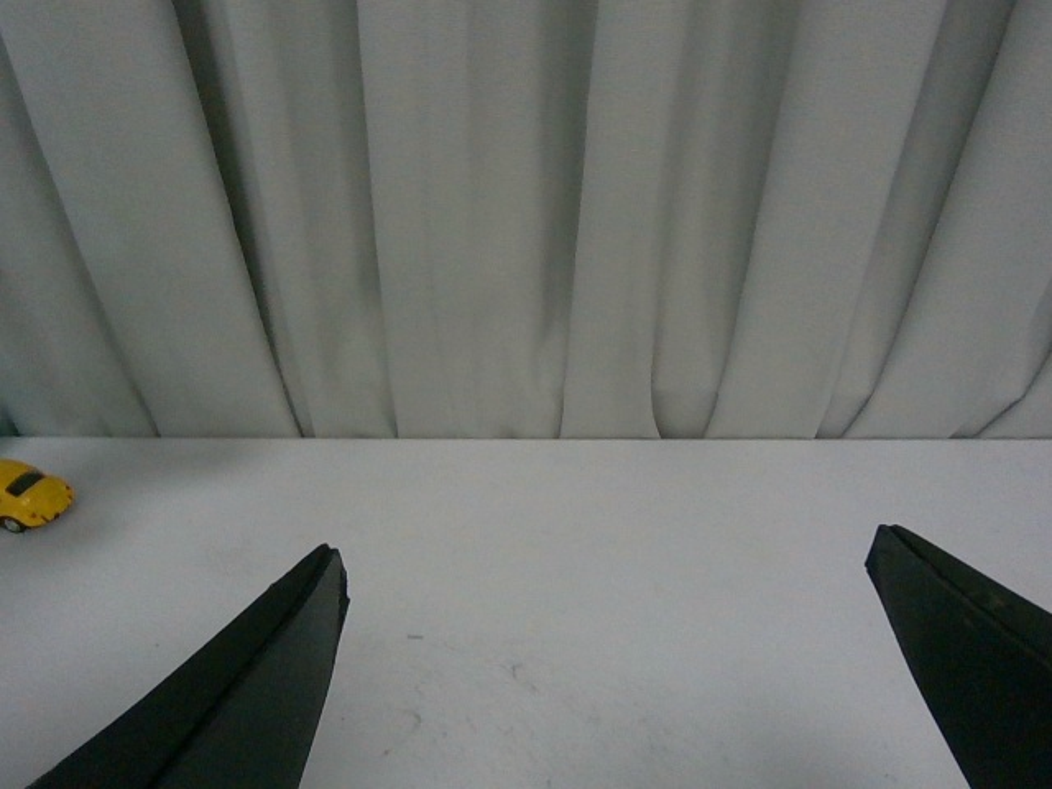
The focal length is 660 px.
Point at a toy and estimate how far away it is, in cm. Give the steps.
Location: (32, 493)
Opposite edges: (36, 469), (36, 526)
Span in the image = 526 - 469 = 57 px
Real span: about 4.3 cm
Distance from the camera = focal length * real span / span in the image = 660 * 4.3 / 57 = 49.8 cm
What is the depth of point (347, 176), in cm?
45.0
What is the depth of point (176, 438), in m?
0.598
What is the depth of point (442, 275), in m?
0.473
